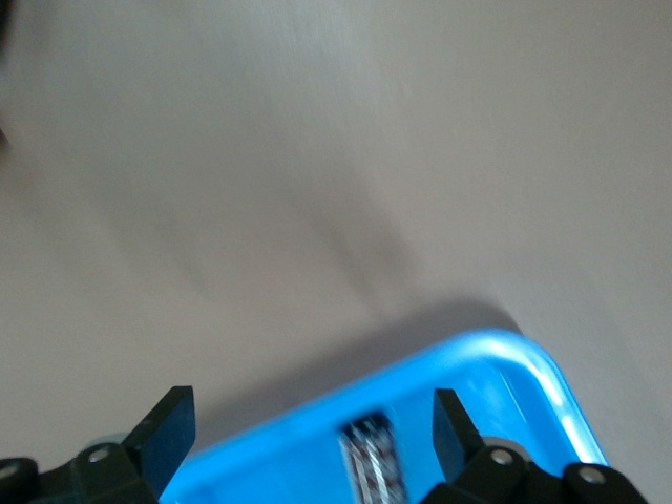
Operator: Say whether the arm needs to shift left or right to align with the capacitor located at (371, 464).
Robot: Hmm, right.
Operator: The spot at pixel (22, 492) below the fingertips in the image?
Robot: Yes.
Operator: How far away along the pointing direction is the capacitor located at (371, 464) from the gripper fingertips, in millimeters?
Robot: 38 mm along the approach axis.
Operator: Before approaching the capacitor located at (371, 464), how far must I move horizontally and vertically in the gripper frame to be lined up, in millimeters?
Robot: Move the gripper 26 mm to the right and 47 mm down.
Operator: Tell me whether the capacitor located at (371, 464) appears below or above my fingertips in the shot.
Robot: The capacitor located at (371, 464) appears below the fingertips in the shot.
